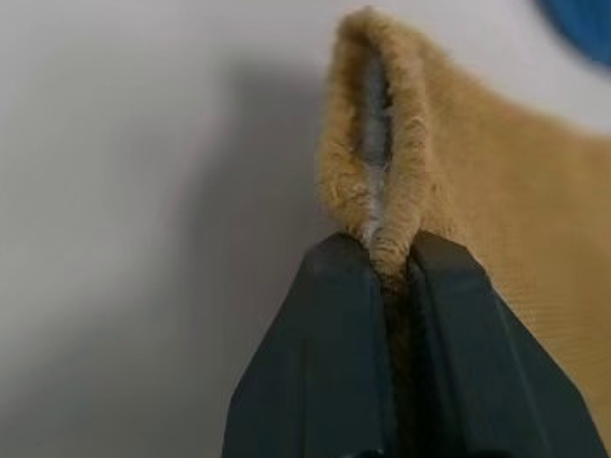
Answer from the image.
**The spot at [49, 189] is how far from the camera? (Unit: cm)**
10.1 centimetres from the camera.

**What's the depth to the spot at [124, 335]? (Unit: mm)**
About 97 millimetres from the camera.

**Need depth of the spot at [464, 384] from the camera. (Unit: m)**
Roughly 0.065 metres.

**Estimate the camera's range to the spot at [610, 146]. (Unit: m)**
Depth: 0.163 metres.

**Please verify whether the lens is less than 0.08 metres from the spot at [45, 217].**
no

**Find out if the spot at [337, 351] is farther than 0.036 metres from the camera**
yes

